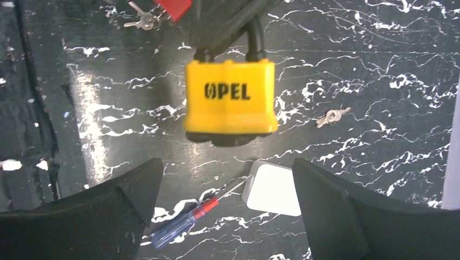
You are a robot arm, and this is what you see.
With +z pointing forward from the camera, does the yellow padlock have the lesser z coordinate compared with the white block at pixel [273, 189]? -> yes
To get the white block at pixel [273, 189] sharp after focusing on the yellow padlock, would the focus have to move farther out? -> yes
